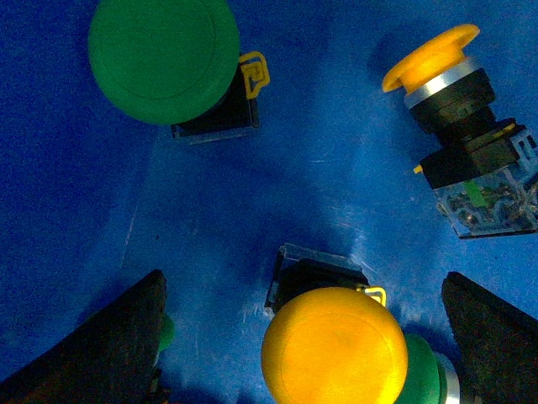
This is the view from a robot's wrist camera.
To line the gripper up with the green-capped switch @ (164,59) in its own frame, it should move 3.6 cm to the left and 5.9 cm up.
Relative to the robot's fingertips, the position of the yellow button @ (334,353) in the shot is lower.
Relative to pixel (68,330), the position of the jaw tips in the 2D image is higher.
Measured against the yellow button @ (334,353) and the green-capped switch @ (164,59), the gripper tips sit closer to the yellow button.
